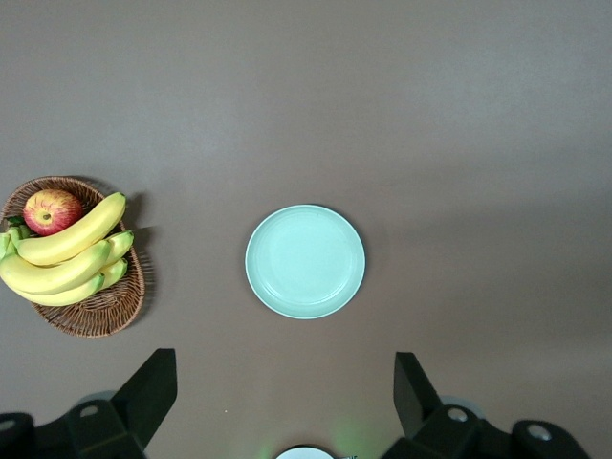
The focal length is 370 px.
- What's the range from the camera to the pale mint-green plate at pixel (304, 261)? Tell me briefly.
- Looks like 0.637 m.
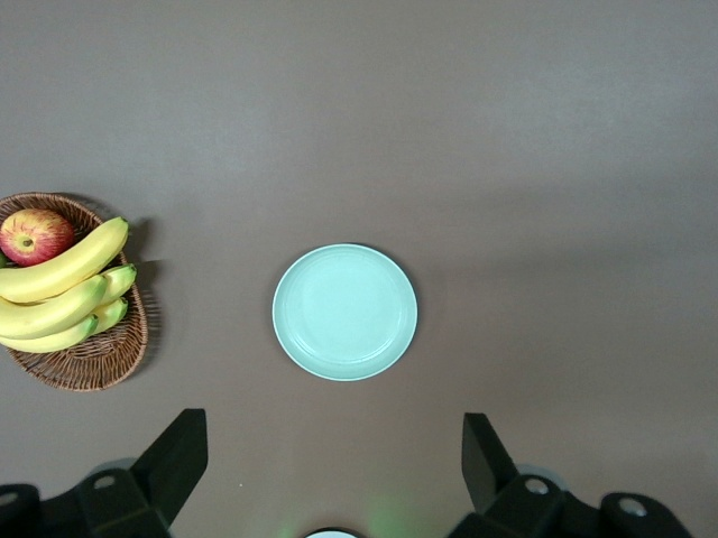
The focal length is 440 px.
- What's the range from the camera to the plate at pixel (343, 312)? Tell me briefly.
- Looks like 0.619 m.
